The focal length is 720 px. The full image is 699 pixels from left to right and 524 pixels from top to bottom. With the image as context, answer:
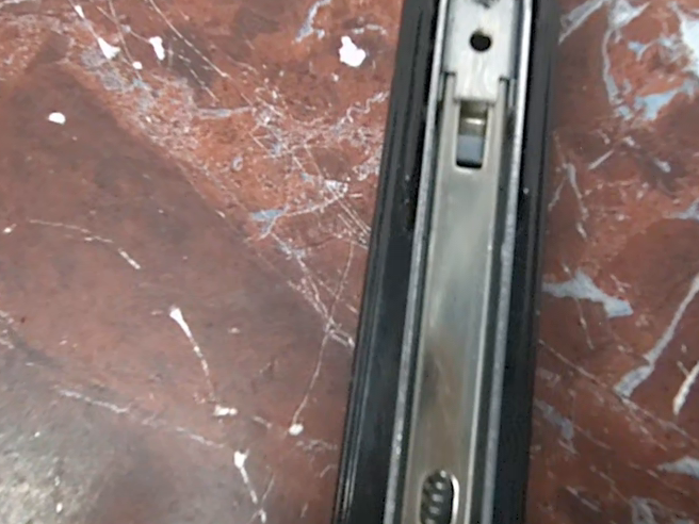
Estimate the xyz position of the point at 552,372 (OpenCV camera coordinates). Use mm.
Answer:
(40, 20, 140)

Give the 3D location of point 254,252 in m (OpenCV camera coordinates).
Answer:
(-0.019, -0.002, 0.151)

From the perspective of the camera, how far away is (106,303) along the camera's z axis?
0.15m

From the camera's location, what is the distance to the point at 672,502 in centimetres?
13.5

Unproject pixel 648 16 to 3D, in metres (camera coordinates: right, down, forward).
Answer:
(0.063, -0.048, 0.144)

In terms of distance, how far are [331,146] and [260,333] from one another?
3.9 cm

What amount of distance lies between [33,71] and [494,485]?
0.414ft

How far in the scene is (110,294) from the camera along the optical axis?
0.15m

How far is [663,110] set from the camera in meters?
0.14

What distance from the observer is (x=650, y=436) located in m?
0.14

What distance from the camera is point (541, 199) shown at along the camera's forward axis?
0.12 metres

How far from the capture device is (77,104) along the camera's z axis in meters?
0.16

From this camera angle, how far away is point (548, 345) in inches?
5.53

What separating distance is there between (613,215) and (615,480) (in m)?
0.05

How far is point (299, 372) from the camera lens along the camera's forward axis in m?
0.15

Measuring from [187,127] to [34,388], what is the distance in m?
0.06

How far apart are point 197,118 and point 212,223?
22mm
